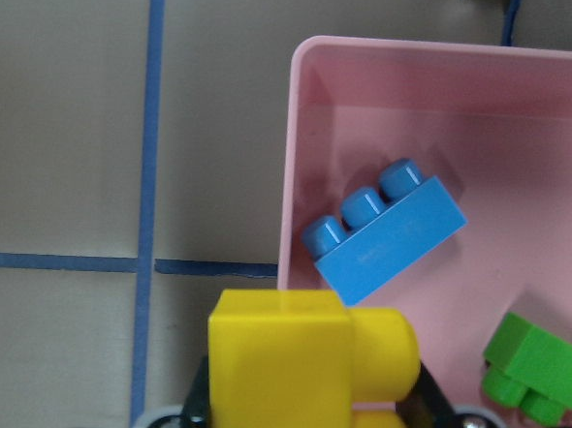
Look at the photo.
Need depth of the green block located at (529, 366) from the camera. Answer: 296 mm
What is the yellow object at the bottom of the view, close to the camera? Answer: It is a yellow toy building block.
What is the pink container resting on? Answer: A grey surface with blue lines
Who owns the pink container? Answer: The photo can't show that.
